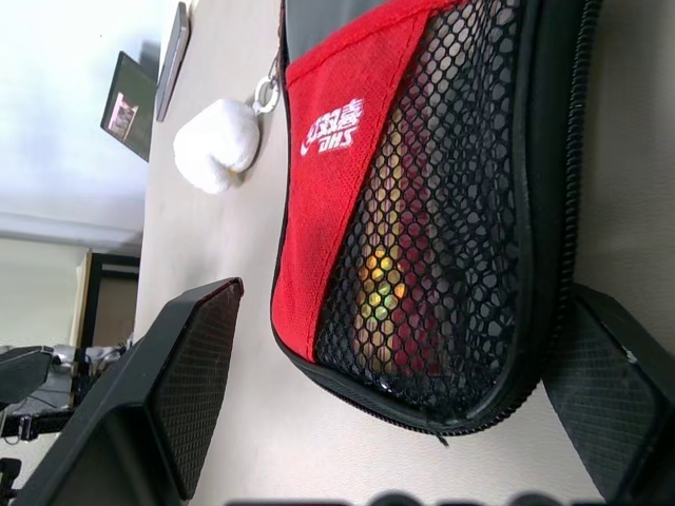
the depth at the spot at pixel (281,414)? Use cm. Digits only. 19.5
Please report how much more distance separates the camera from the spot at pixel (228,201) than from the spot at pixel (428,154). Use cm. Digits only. 20.0
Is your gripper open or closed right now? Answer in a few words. Open, jaws apart
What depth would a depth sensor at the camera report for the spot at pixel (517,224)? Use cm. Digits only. 7.9
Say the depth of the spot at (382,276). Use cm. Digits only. 11.0
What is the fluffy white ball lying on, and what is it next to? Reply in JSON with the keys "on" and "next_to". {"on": "pale tabletop", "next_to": "zippered case"}
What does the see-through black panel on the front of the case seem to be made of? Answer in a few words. Mesh netting
